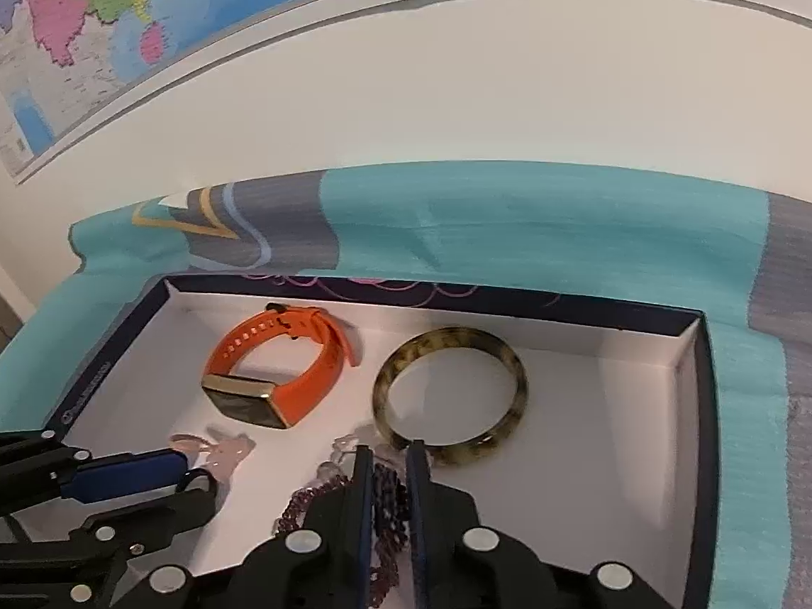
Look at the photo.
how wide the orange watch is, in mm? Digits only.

67

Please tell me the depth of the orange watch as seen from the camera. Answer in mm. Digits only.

172

